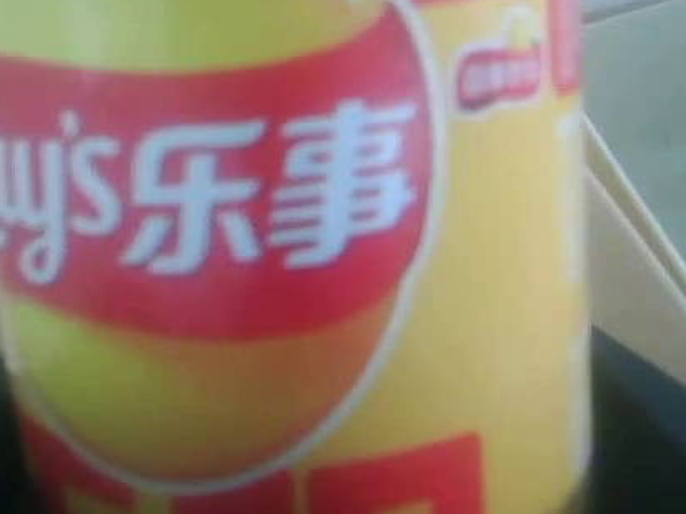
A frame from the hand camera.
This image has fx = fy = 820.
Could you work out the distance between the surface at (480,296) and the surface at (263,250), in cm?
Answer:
2.1 centimetres.
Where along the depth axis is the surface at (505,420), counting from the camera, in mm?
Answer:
80 millimetres.
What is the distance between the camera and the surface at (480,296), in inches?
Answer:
3.0 inches.
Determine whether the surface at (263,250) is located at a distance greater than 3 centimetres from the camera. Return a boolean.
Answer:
True
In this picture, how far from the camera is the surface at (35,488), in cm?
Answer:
7.3 centimetres.
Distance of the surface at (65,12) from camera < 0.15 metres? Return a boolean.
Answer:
True
